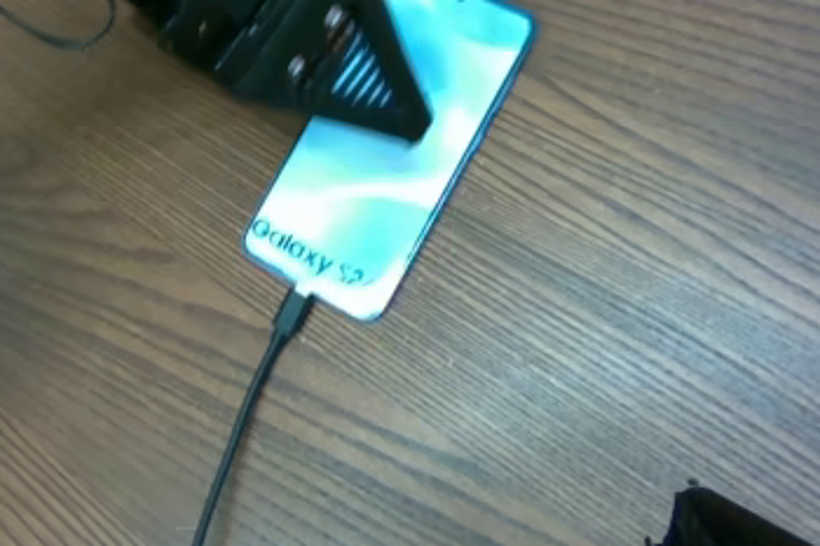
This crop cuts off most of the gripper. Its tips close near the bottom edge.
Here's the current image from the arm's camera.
Prompt: In the direction the gripper is pointing, how far off is the phone @ 340,226? (in m) Digits only.
Response: 0.257

Prompt: Is the tool tip left of the phone @ 340,226? Answer yes or no.
Response: Yes.

